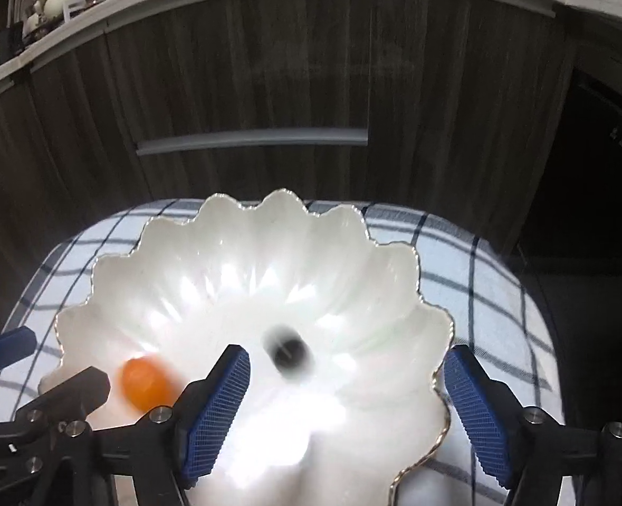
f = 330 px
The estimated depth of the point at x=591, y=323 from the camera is 16 in.
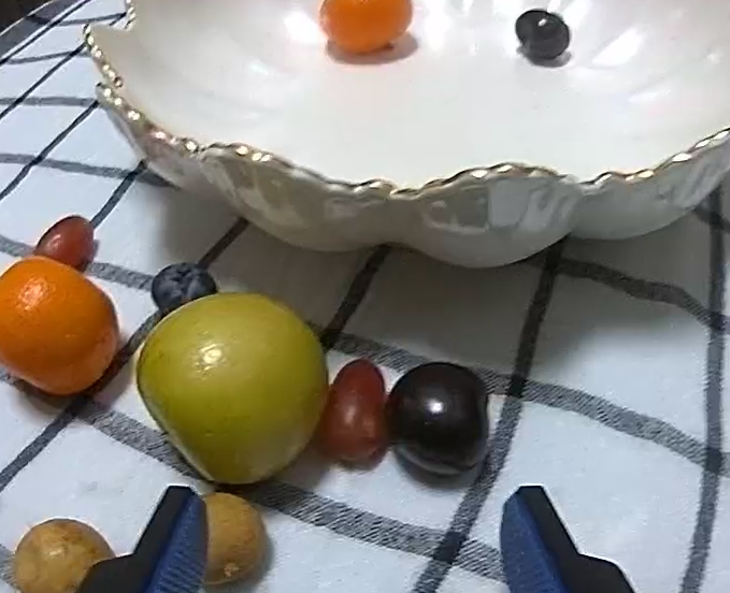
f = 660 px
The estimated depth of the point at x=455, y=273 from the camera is 9 in.
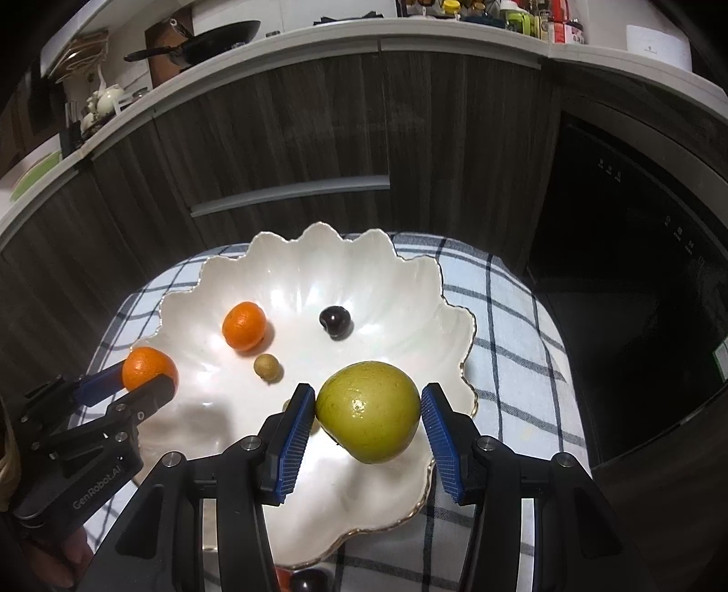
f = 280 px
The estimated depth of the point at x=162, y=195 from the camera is 24 in.
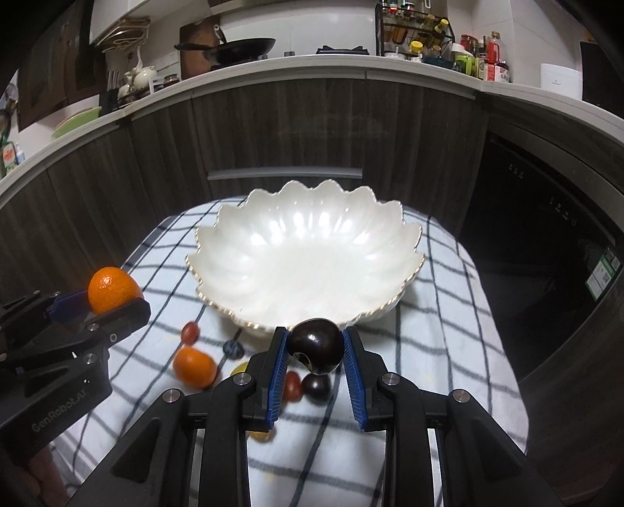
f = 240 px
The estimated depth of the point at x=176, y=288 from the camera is 12 in.
